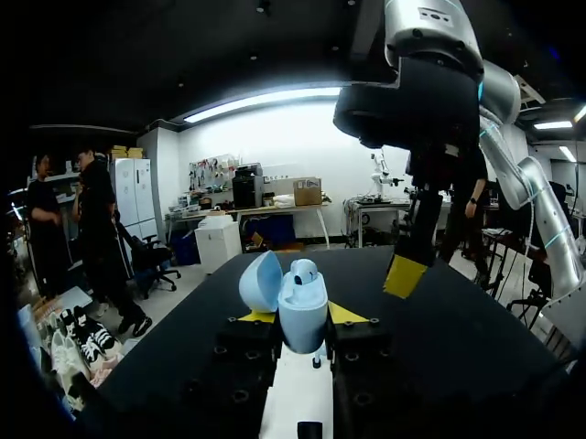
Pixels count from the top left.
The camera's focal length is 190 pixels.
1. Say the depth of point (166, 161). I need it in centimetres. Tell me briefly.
The range from the camera to point (166, 161) is 278.4 cm.
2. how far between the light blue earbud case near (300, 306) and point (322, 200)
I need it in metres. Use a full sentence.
The direct distance between the light blue earbud case near (300, 306) and point (322, 200) works out to 2.711 m.
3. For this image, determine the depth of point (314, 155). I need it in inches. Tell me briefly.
The distance from the camera to point (314, 155) is 116.6 in.
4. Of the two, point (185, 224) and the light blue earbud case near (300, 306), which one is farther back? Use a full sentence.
Between point (185, 224) and the light blue earbud case near (300, 306), the object deeper in the scene is point (185, 224).
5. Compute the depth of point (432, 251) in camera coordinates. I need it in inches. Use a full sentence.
Relative to the camera, point (432, 251) sits at a depth of 4.2 in.
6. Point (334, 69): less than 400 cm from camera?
yep
